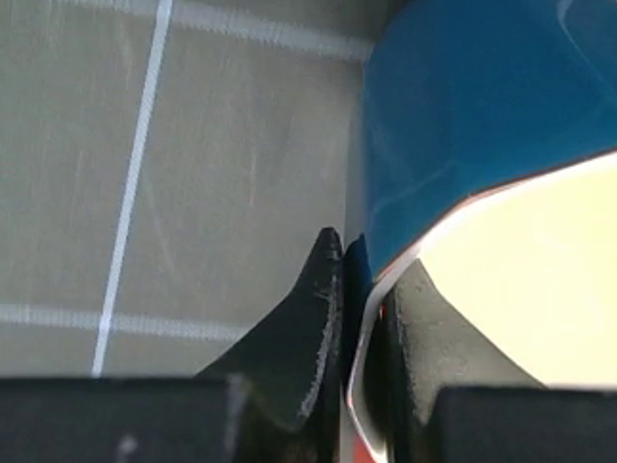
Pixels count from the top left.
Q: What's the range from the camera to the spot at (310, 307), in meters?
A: About 0.105 m.
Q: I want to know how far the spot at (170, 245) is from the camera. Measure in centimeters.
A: Estimated at 23.7 cm.
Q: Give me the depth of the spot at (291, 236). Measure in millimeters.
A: Approximately 240 mm.
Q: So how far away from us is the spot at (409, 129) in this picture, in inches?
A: About 4.7 in.
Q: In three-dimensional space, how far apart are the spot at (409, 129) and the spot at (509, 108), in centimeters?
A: Roughly 1.7 cm.
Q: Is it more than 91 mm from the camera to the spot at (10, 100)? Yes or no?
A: yes
